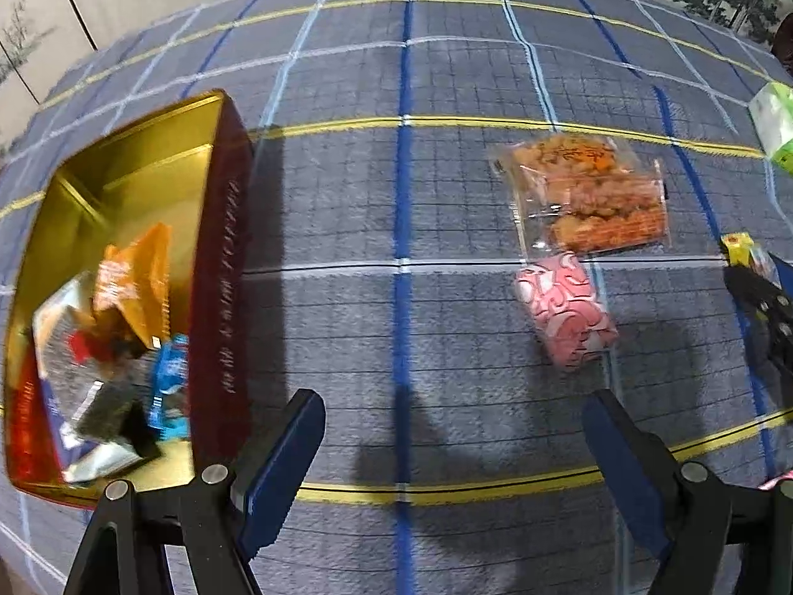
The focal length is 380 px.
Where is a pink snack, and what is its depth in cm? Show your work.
Pixel: (574, 328)
Opposite edges: (537, 260), (591, 357)
Apparent span = √((591 - 537)² + (357 - 260)²) = 111 px
Actual span ≈ 5.2 cm
Distance from the camera = focal length · actual span / apparent span = 380 · 5.2 / 111 = 17.8 cm
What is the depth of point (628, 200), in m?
0.191
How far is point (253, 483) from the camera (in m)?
0.066
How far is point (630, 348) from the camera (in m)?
0.185
